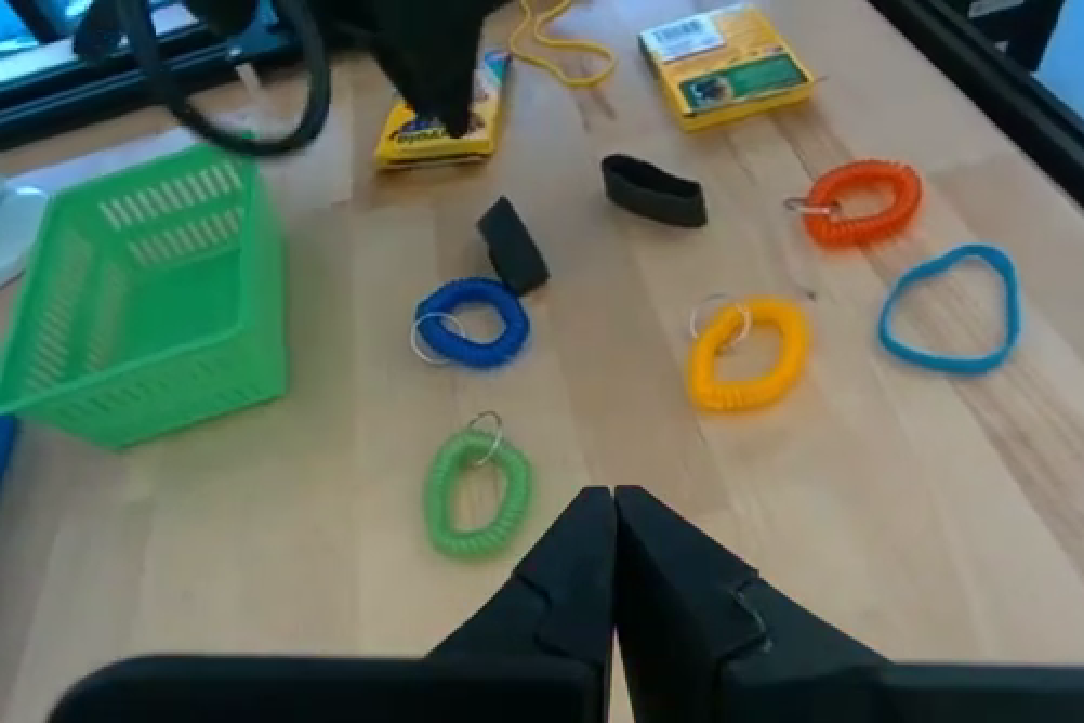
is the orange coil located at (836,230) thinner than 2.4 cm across no
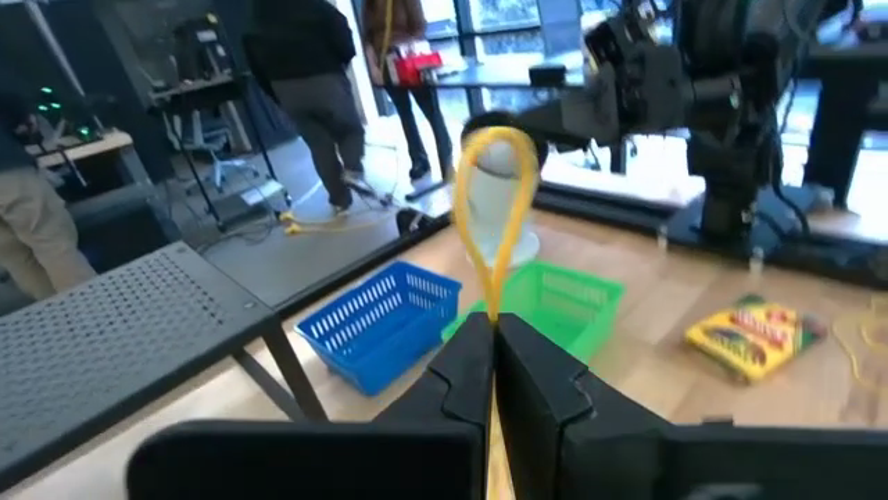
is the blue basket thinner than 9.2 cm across no
